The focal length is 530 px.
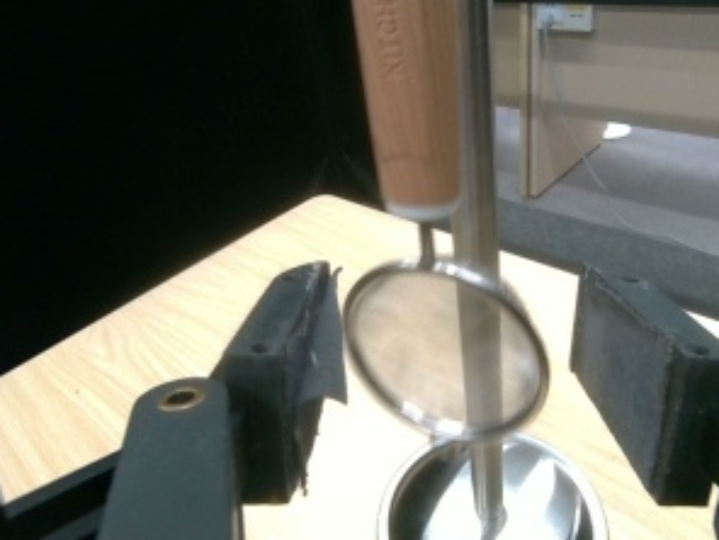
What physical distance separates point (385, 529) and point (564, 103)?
1.69 meters

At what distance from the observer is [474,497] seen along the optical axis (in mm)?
322

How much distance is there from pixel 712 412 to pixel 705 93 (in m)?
1.74

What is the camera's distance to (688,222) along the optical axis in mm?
1752

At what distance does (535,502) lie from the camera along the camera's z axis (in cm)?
34.2

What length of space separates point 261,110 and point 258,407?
1354 mm

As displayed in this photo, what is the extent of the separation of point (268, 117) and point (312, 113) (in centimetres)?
15.8

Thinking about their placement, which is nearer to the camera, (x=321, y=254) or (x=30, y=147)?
(x=321, y=254)

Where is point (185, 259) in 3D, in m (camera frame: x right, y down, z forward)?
(-0.409, -0.026, 1.293)

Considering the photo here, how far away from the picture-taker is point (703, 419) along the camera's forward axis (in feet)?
0.23

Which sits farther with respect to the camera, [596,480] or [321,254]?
[321,254]

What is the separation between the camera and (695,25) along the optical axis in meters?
1.35

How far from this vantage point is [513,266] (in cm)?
55.8

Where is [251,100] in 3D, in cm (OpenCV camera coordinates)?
(-26.1, -41.2, 130.9)

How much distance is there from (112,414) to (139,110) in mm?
806

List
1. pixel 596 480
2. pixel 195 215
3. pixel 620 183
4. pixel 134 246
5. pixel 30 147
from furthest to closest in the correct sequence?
pixel 620 183, pixel 195 215, pixel 134 246, pixel 30 147, pixel 596 480

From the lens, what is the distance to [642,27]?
143.9 centimetres

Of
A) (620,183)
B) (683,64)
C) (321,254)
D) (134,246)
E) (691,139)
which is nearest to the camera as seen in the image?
(321,254)

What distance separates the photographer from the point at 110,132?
1072 mm

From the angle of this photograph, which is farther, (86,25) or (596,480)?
(86,25)

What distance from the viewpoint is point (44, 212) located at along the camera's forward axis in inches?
40.29

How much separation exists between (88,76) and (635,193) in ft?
5.98

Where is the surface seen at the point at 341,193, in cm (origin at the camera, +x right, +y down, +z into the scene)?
(-5.3, -23.8, 165.4)
